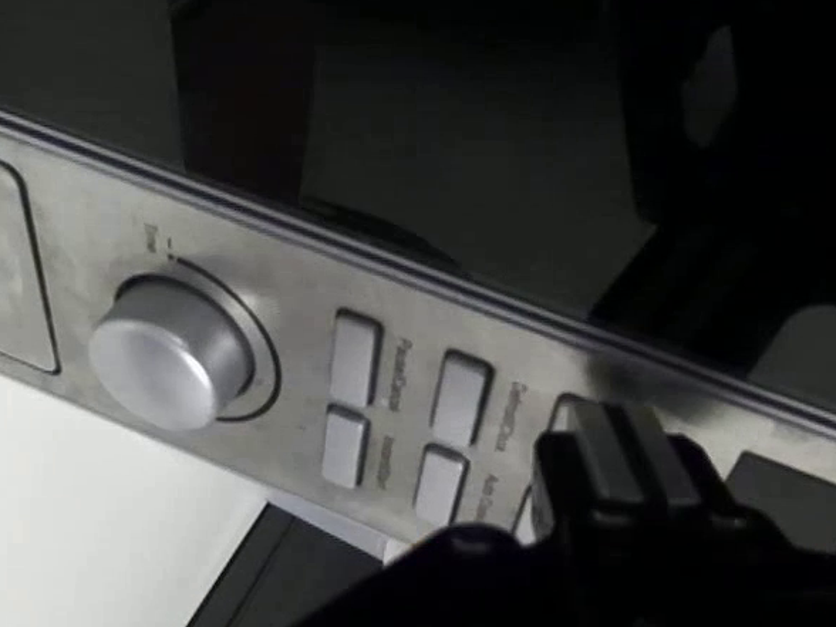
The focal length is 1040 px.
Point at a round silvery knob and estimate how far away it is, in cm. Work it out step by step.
Pixel: (175, 354)
Edges: (110, 309), (233, 401)
Apparent span = √((233 - 110)² + (401 - 309)²) = 154 px
Physical span ≈ 2.9 cm
Depth = focal length · physical span / apparent span = 1040 · 2.9 / 154 = 19.6 cm
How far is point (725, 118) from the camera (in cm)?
13.7
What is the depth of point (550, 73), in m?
0.142
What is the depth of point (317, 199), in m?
0.174
